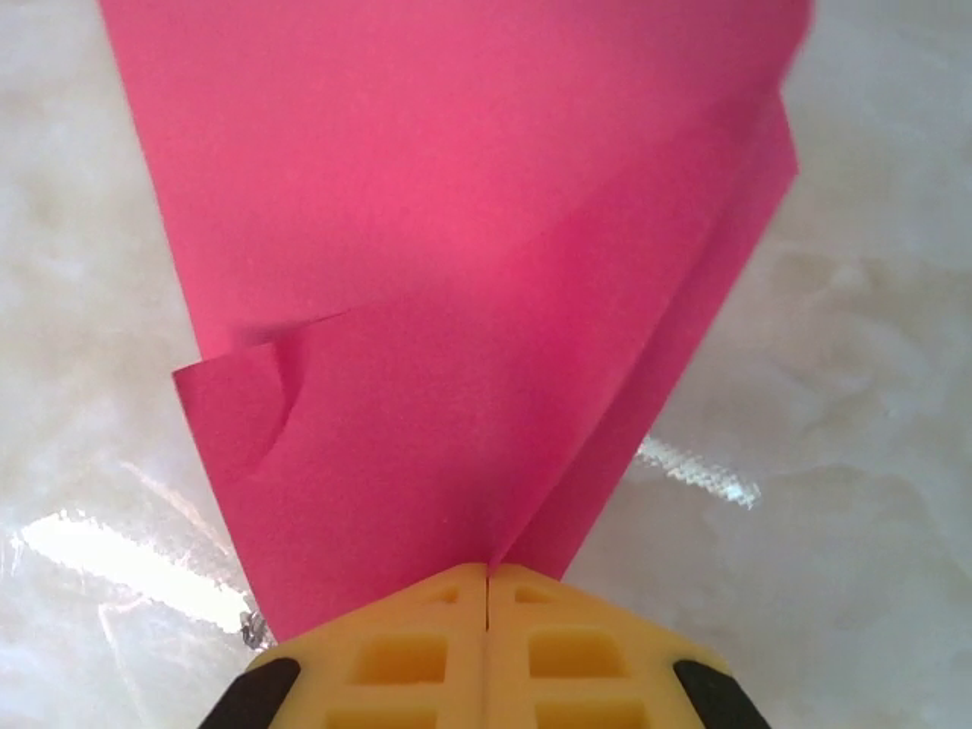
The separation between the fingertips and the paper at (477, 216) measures 2.3 inches.
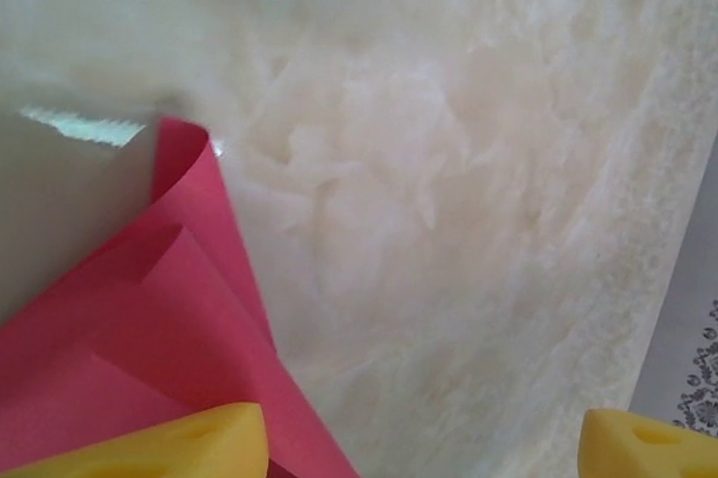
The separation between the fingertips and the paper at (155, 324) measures 2.1 inches.
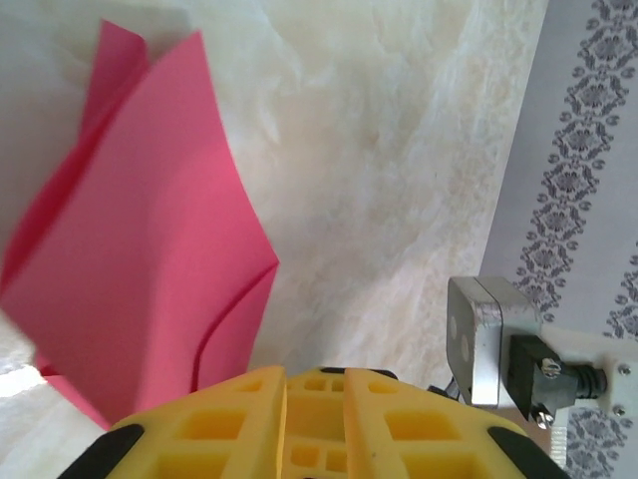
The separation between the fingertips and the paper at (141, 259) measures 2.7 inches.
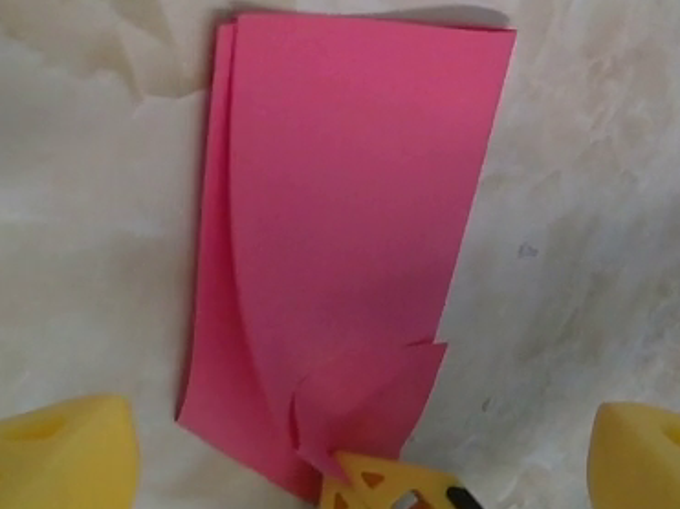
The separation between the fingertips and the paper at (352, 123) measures 3.5 inches.
